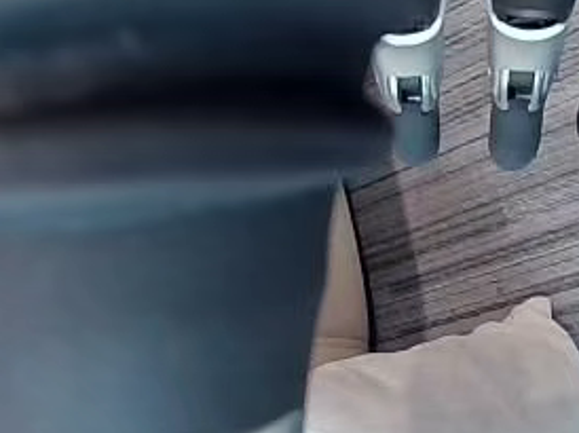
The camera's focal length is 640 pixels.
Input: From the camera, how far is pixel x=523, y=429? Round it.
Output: 41 cm
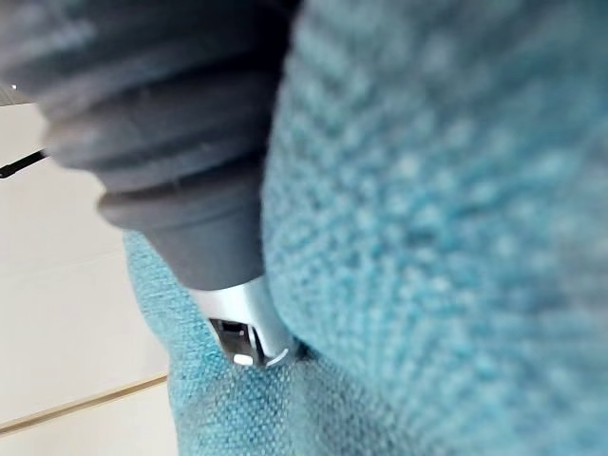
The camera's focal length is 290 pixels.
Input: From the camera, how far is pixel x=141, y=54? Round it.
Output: 5 cm
